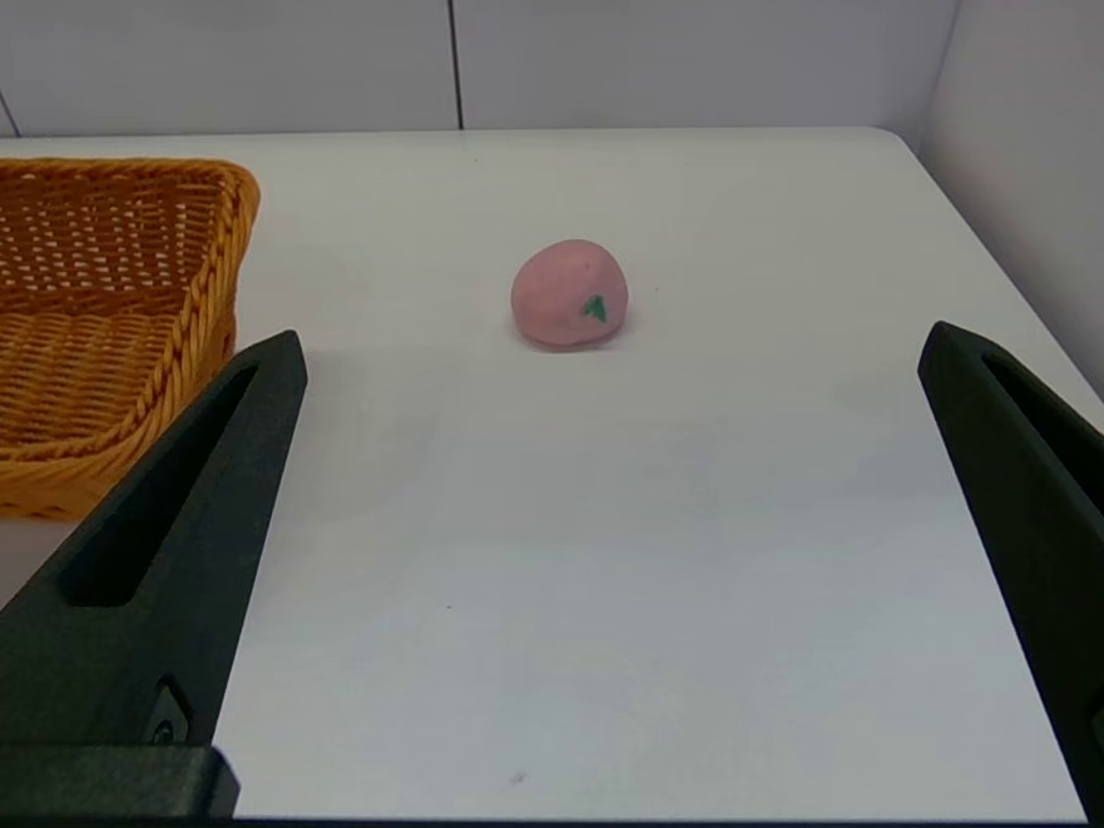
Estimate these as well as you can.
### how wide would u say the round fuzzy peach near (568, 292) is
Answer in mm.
61 millimetres

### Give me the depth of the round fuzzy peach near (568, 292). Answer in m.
0.409 metres

